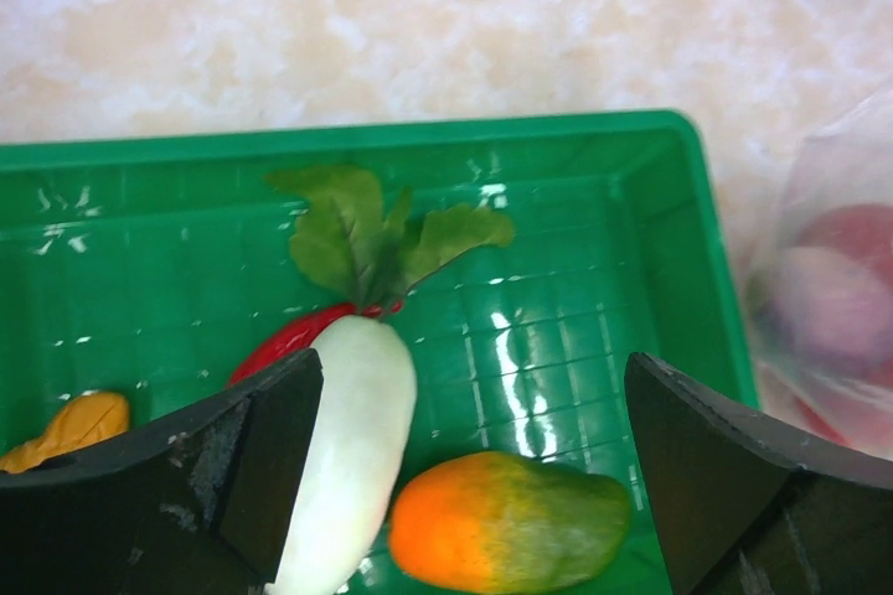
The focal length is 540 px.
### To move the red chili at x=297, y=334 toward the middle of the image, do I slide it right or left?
right

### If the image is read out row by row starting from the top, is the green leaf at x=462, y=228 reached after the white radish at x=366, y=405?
no

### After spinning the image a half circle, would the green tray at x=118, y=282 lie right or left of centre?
right

